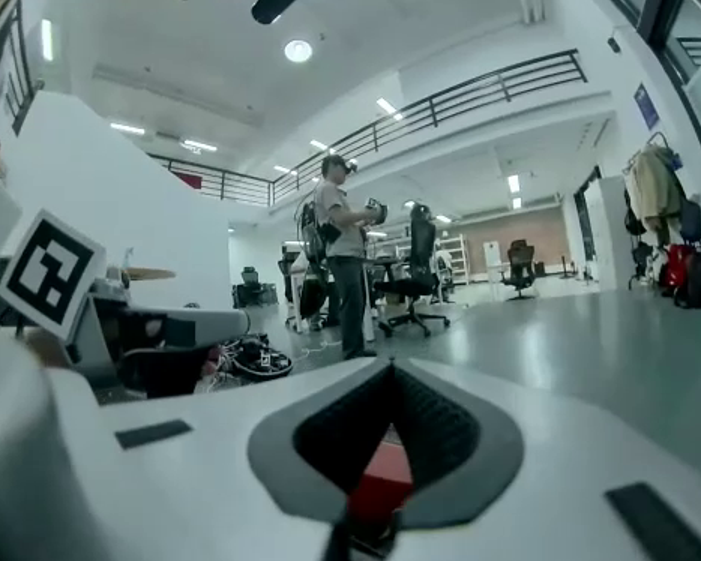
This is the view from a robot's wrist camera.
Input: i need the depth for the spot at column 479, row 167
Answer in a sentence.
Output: The distance from the camera to the spot at column 479, row 167 is 3.43m.
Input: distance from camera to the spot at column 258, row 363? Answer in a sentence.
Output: Looking through the camera, the spot at column 258, row 363 is about 1.46m away.
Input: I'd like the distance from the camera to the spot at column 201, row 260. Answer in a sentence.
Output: The range from the camera to the spot at column 201, row 260 is 3.85m.
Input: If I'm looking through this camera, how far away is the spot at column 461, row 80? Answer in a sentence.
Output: The distance between the camera and the spot at column 461, row 80 comes out to 2.72m.
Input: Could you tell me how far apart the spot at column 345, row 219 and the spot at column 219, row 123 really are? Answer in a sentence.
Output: The real-world distance between the spot at column 345, row 219 and the spot at column 219, row 123 is approximately 7.89m.
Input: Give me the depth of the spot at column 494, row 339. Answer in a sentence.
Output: The range from the camera to the spot at column 494, row 339 is 1.51m.
